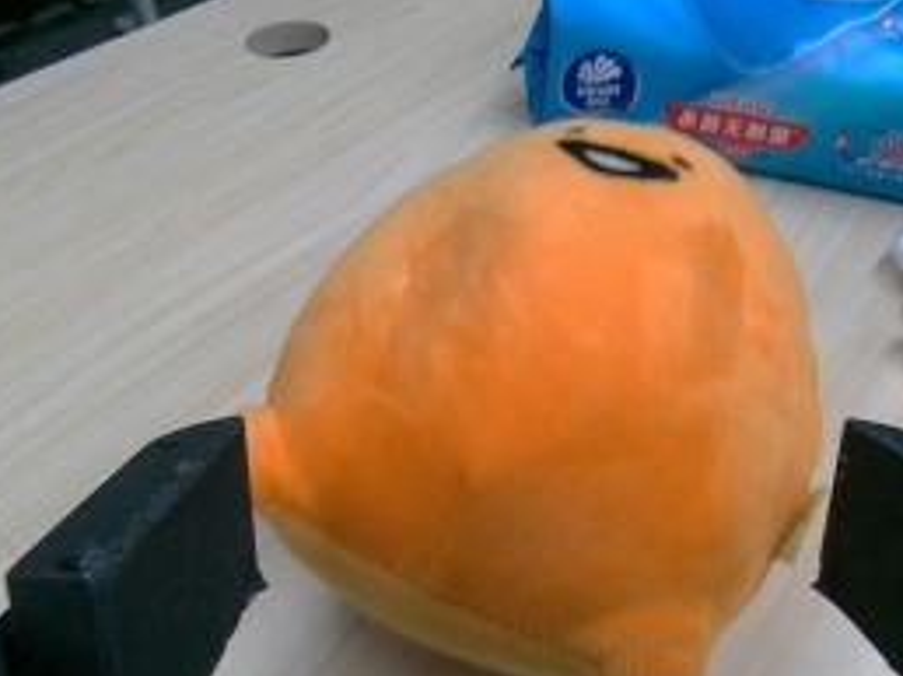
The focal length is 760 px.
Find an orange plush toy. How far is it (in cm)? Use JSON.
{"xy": [530, 436], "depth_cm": 13.6}
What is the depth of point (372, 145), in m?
0.367
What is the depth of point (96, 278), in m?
0.309
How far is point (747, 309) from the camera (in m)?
0.154
